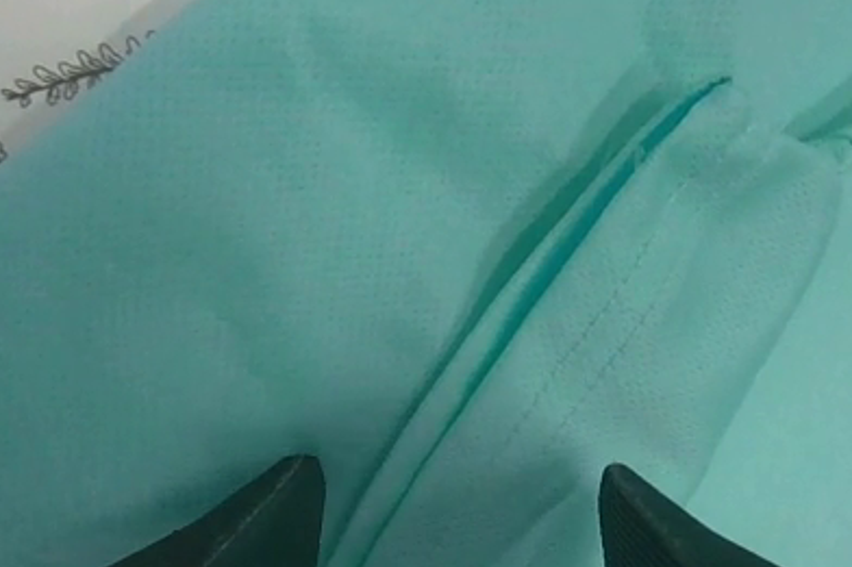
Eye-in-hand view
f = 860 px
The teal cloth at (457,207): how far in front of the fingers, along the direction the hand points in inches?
About 1.4 inches
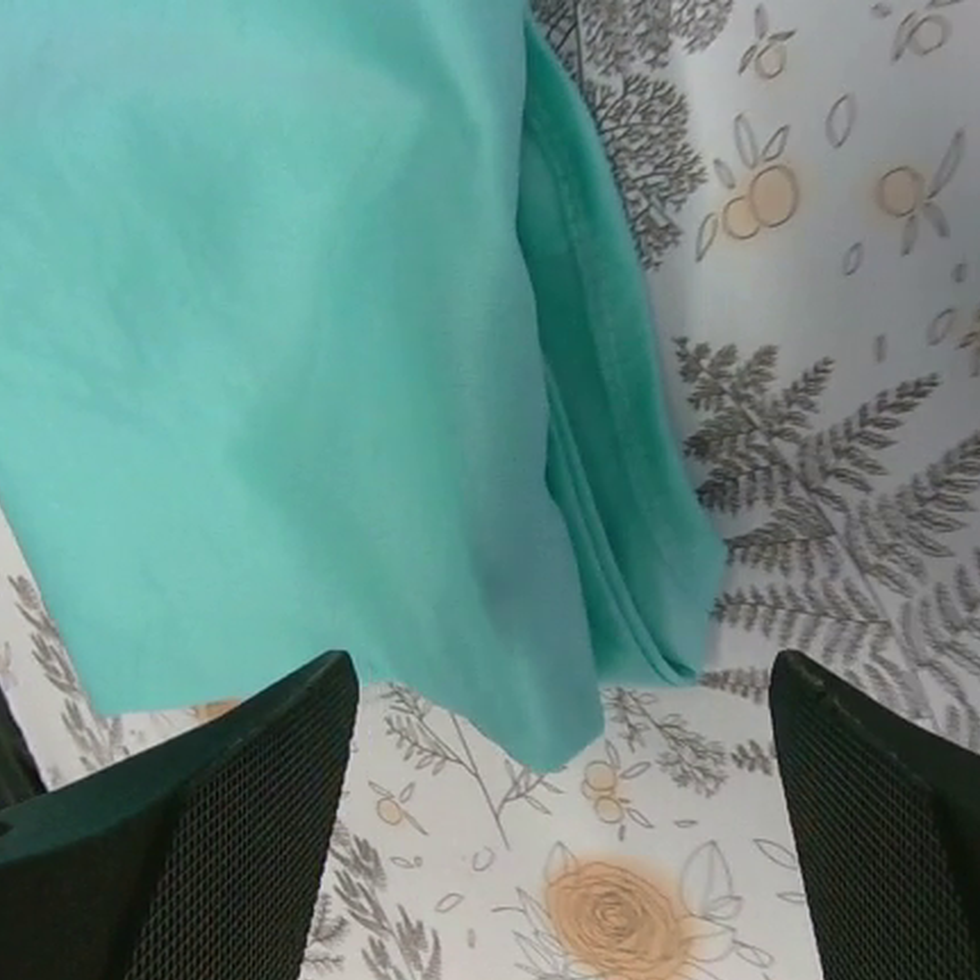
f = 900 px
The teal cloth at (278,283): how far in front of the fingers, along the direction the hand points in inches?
About 3.4 inches
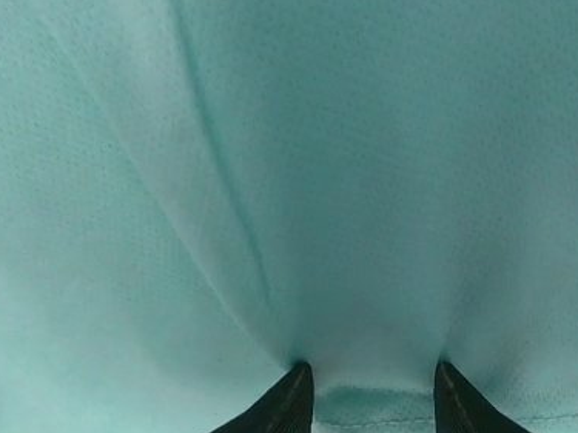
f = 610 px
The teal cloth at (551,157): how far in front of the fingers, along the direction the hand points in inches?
About 0.4 inches
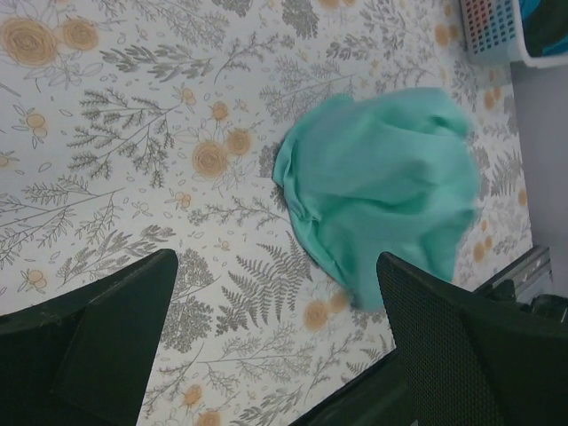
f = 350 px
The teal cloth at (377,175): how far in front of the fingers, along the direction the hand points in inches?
About 7.2 inches
